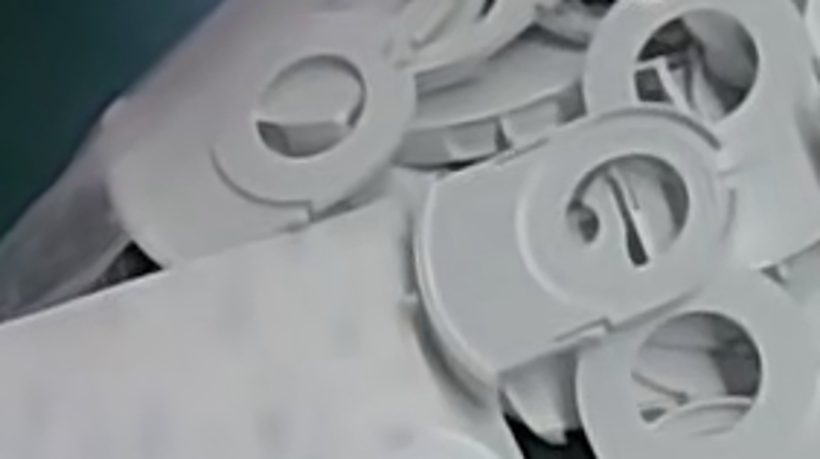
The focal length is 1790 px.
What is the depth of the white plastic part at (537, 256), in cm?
42.5
